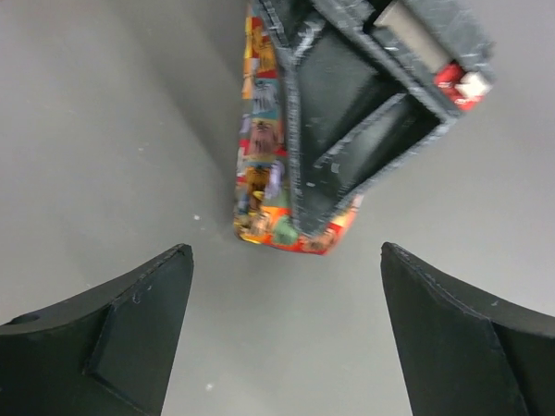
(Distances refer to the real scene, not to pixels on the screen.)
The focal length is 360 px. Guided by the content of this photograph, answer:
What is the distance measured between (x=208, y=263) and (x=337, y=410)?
118 mm

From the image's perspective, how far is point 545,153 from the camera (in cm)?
24.4

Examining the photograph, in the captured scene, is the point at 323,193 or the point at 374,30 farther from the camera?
the point at 323,193

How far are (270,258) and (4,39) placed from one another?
171 millimetres

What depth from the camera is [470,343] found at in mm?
76

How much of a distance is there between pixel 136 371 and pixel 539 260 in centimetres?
26.3

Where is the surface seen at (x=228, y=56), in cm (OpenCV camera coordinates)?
(-2.7, -8.3, 19.7)

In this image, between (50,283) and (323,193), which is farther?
(50,283)

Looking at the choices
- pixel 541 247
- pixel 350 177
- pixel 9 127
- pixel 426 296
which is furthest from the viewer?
pixel 541 247

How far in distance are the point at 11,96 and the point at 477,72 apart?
0.20m

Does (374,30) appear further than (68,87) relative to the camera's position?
No

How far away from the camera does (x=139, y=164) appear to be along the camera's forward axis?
0.617 feet

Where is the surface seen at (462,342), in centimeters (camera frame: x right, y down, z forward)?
(4.1, 3.0, 8.0)

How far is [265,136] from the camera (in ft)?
0.62

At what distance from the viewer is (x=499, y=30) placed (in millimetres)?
234

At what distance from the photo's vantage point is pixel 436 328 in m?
0.09

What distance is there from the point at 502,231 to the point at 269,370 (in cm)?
17.6

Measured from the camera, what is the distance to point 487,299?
8.8 centimetres

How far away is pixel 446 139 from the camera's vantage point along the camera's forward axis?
0.23 metres

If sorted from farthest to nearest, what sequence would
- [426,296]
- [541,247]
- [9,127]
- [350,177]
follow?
[541,247]
[9,127]
[350,177]
[426,296]

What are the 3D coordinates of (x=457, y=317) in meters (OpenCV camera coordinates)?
(0.041, 0.025, 0.082)

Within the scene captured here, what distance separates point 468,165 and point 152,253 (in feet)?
0.66

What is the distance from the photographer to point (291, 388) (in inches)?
8.17
